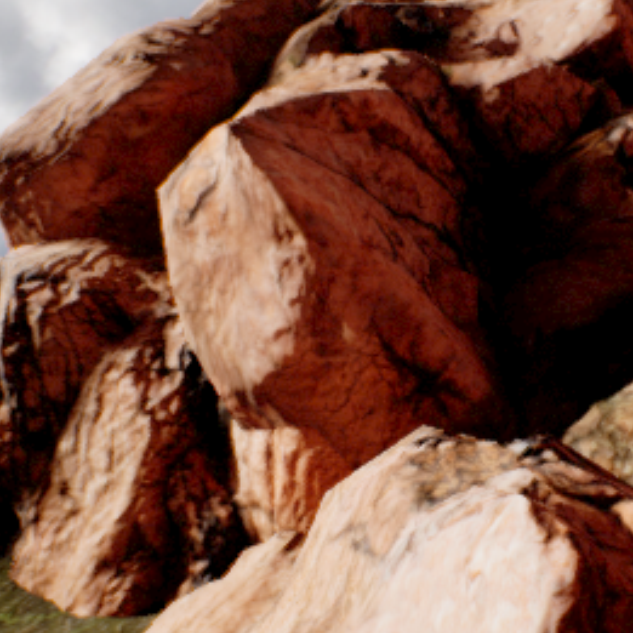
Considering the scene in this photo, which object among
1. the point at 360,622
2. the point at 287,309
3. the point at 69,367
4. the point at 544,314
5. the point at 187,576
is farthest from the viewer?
the point at 69,367

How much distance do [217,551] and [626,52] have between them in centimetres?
2881

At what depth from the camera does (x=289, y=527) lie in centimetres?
2556

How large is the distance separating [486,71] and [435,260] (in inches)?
440

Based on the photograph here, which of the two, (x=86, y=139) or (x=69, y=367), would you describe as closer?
(x=69, y=367)

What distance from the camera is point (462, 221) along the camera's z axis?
32.0m

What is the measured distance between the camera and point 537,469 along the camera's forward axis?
46.3 feet

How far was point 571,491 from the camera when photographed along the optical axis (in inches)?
536

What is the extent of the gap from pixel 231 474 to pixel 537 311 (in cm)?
1264

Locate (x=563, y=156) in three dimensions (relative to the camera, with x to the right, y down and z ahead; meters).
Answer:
(10.32, -6.64, 31.15)

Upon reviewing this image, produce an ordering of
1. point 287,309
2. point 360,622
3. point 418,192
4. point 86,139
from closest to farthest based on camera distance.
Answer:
point 360,622
point 287,309
point 418,192
point 86,139

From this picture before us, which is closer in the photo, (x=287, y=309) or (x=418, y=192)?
(x=287, y=309)

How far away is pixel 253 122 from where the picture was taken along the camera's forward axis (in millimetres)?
25958

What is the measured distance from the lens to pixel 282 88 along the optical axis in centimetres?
3452

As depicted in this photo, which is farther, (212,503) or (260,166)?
(212,503)

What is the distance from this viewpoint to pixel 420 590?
12.7 meters

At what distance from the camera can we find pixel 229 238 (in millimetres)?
25033

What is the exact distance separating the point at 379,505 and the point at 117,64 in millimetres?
29128

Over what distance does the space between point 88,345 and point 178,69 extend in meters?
13.8

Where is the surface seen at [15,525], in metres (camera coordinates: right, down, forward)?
(-12.36, 8.81, 34.57)

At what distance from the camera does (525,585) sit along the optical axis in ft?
34.6

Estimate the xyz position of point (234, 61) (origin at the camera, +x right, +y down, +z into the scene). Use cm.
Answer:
(-387, -1284, 4063)

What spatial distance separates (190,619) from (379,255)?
12195 millimetres
